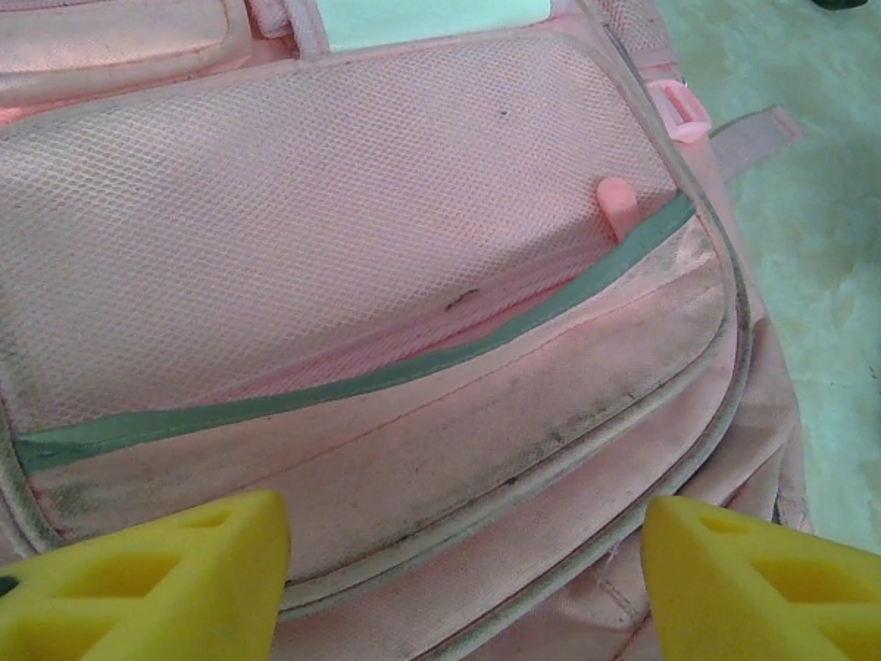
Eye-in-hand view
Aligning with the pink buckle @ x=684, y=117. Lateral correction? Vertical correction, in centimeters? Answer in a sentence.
The lateral and vertical move bringing the gripper in line with the pink buckle @ x=684, y=117 is 10.2 cm right and 3.6 cm up.
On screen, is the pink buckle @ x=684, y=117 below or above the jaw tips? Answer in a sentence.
In the photo, the pink buckle @ x=684, y=117 is above the jaw tips.
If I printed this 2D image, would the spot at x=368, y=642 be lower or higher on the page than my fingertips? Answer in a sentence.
The spot at x=368, y=642 is lower in the 2D image.
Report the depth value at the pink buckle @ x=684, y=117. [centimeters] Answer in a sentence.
Along the camera's viewing axis, the pink buckle @ x=684, y=117 is 26.9 cm out.
